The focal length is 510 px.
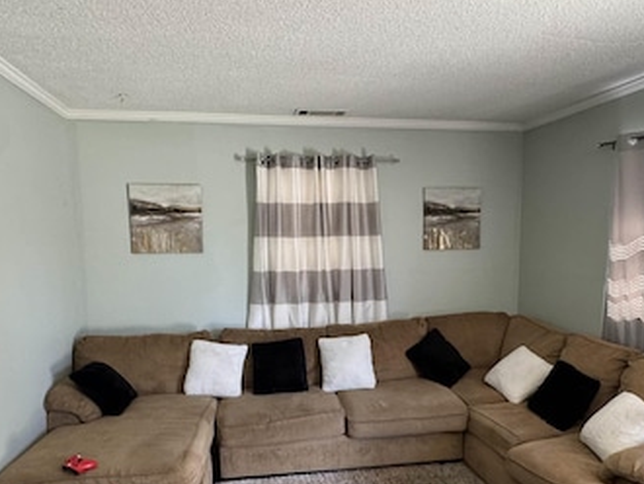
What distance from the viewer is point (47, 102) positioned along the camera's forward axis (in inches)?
135

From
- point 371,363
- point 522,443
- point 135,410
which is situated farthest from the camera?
point 371,363

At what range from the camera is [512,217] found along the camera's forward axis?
14.8 ft

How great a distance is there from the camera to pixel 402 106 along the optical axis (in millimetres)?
3812

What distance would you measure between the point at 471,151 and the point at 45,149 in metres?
3.22

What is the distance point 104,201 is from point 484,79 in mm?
2827

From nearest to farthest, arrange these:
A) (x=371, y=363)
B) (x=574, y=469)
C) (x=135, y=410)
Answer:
1. (x=574, y=469)
2. (x=135, y=410)
3. (x=371, y=363)

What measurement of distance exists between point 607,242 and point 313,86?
2.19 metres

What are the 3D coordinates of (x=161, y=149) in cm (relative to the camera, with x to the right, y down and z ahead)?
(-122, -68, 402)

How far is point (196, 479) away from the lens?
242 centimetres

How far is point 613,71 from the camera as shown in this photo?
3.05 metres

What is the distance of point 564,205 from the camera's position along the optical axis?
3920 millimetres

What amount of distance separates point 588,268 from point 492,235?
3.27ft

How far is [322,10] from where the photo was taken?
218cm

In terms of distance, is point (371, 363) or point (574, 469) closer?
point (574, 469)

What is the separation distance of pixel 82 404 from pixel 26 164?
143 cm

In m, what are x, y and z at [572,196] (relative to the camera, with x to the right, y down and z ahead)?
(1.89, -0.32, 3.83)

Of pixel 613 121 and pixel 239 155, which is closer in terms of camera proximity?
pixel 613 121

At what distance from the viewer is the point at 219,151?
13.4ft

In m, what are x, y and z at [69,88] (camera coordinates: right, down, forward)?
(-1.54, -0.91, 3.30)

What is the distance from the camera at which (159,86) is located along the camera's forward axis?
3.29 metres

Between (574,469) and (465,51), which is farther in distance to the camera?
(465,51)

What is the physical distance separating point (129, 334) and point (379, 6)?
9.63 feet
